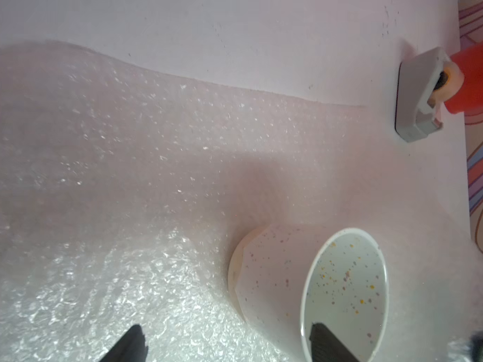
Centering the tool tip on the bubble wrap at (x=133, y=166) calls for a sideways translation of 7 centimeters left.
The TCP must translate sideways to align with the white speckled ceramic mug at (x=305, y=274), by 5 centimeters right.
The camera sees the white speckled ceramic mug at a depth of 13 centimeters.
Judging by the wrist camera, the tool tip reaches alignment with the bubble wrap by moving up.
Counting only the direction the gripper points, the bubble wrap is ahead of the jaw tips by 10 centimeters.
